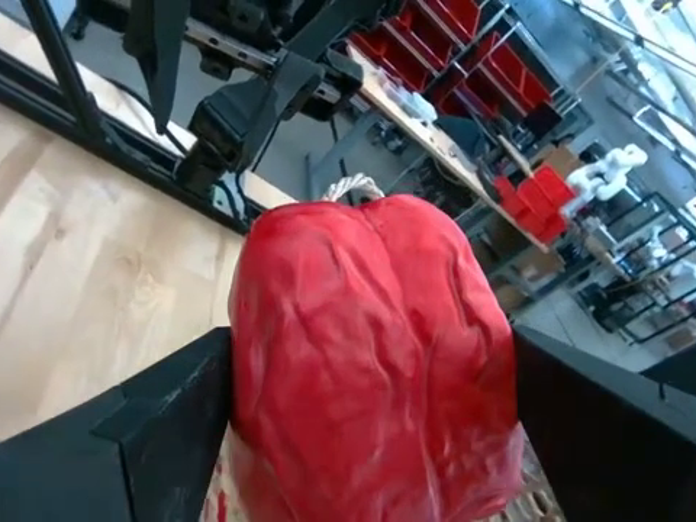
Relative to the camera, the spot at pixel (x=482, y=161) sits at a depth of 3255 mm.
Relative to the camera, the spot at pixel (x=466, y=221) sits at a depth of 3444 mm.
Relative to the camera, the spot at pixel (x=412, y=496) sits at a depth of 91 mm.
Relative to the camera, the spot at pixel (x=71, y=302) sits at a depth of 424 mm.
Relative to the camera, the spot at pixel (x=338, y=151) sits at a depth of 3135 mm.
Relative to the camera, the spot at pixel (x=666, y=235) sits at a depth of 4862 mm.
